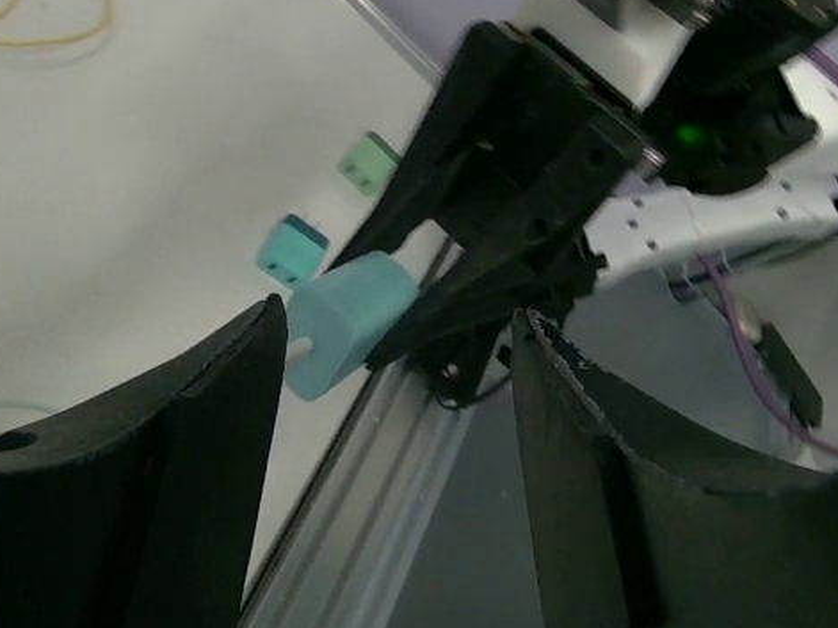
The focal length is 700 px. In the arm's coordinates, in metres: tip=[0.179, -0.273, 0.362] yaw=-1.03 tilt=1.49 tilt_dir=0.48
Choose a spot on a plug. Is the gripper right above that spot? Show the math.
Plug: at (344, 322)
Spot straight below the gripper: (60, 545)
Offset right in the image ≈ 0.021 m
Offset up in the image ≈ 0.033 m
Image right, in the arm's axes = (cos(yaw), sin(yaw)) = (cos(-1.03), sin(-1.03)) = (0.515, -0.857)
Image up, in the arm's axes = (-sin(yaw), cos(yaw)) = (0.857, 0.515)
Move = offset right × image right + offset up × image up = 0.021 × (0.515, -0.857) + 0.033 × (0.857, 0.515) = (0.039, -0.001) m
New position = tip + move = (0.179, -0.273) + (0.039, -0.001) = (0.218, -0.274) m
Distance to move = √(0.039² + (-0.001)²) = 0.039 m
Lined up (within 0.02 m)? 0.039 ≥ 0.02, so no
